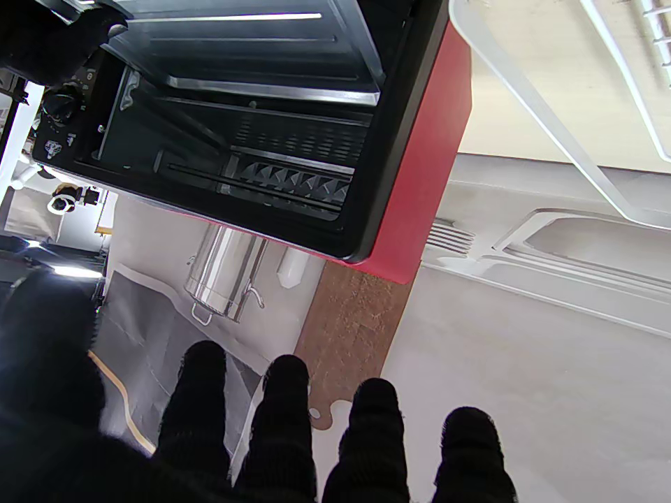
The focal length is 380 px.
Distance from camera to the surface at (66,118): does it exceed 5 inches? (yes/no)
yes
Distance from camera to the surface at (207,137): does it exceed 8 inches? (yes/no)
yes
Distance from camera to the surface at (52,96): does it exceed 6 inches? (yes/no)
yes
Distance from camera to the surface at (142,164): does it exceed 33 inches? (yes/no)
no
